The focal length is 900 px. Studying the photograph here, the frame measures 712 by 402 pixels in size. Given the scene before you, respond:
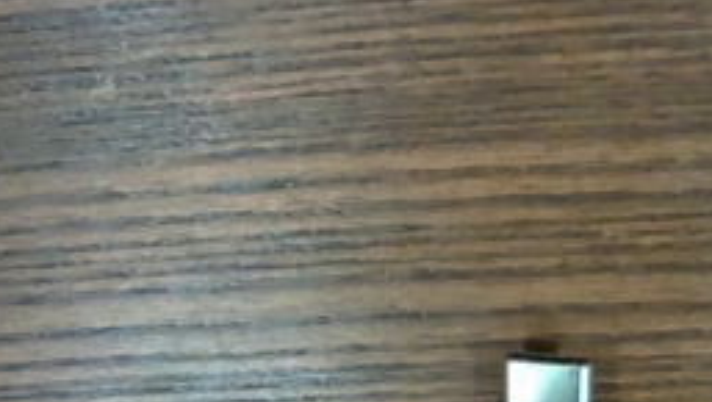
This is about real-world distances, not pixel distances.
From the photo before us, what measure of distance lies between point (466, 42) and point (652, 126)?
1.8 cm

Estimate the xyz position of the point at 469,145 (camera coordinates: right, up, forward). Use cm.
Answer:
(1.0, 0.5, 8.1)

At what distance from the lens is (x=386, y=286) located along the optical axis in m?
0.09

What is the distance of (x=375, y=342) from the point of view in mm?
88

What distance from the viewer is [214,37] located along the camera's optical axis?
8.5cm

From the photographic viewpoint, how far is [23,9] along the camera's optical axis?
3.47 inches

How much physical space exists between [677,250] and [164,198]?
0.05 m

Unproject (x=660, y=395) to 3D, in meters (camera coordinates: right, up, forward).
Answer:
(0.029, -0.019, 0.082)

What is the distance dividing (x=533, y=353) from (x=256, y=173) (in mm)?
31

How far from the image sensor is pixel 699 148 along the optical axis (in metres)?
0.08

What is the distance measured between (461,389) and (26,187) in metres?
0.04

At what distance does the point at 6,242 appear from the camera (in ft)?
0.31

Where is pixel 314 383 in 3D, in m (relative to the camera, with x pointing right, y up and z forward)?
(-0.004, -0.018, 0.090)

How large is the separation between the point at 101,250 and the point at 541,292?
0.138 ft

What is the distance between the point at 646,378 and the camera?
0.270 feet

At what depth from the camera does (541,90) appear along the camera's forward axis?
7.9 cm

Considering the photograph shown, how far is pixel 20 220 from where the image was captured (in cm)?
9.3
